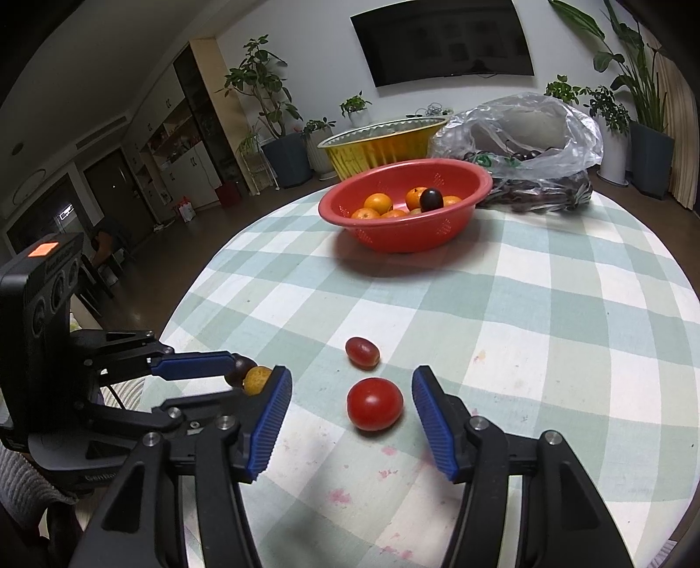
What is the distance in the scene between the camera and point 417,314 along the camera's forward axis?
20.6 cm

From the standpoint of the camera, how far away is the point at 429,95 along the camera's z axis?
5.508ft

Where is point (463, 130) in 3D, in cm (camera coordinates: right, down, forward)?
(17.2, -26.4, 32.2)

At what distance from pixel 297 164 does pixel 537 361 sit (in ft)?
8.874

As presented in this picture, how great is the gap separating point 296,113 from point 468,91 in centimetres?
156.9

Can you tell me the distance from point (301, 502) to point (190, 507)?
90 mm

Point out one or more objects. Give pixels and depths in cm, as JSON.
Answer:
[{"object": "round red tomato", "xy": [374, 403], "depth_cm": 13.6}, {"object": "green-and-white checked cloth", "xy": [546, 306], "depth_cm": 16.9}]

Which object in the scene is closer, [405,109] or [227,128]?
[405,109]

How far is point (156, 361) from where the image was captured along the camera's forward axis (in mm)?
142

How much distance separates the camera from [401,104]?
1.831 metres

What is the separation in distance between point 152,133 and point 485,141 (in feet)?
16.109

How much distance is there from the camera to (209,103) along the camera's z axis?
85.79 inches

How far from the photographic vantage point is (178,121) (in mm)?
2530

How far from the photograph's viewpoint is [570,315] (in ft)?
0.508

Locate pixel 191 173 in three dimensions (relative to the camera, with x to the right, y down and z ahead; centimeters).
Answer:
(-234.7, -190.9, 310.8)

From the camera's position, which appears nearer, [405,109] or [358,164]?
[358,164]

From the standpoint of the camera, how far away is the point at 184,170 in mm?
3113

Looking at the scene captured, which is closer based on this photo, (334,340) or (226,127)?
(334,340)
